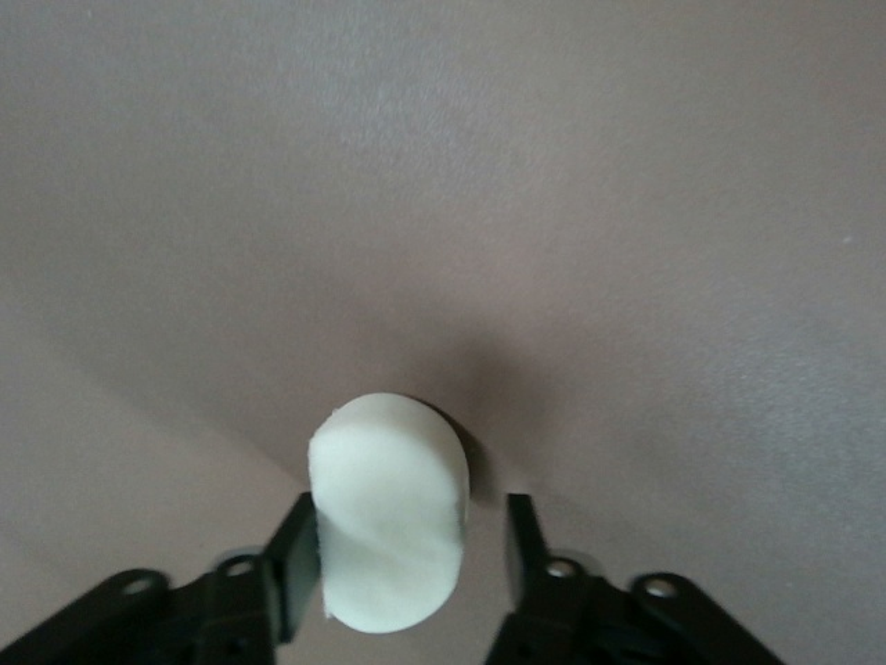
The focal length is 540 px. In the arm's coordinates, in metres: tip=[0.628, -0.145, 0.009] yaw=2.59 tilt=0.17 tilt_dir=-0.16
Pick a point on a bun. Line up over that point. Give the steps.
Bun: at (391, 513)
Where the gripper would land: (413, 541)
Error right in the picture: about -0.001 m
Error up in the picture: about 0.021 m
Picture right, in the arm's axes = (cos(yaw), sin(yaw)) = (cos(2.59), sin(2.59)) = (-0.852, 0.524)
Picture up, in the arm's axes = (-sin(yaw), cos(yaw)) = (-0.524, -0.852)
Move = error right * picture right + error up * picture up = -0.001 * (-0.852, 0.524) + 0.021 * (-0.524, -0.852) = (-0.010, -0.018) m
New position = tip + move = (0.628, -0.145) + (-0.010, -0.018) = (0.618, -0.163) m
Distance to move = sqrt((-0.010)^2 + (-0.018)^2) = 0.021 m
Already lined up (within 0.02 m)? 0.021 >= 0.02, so no
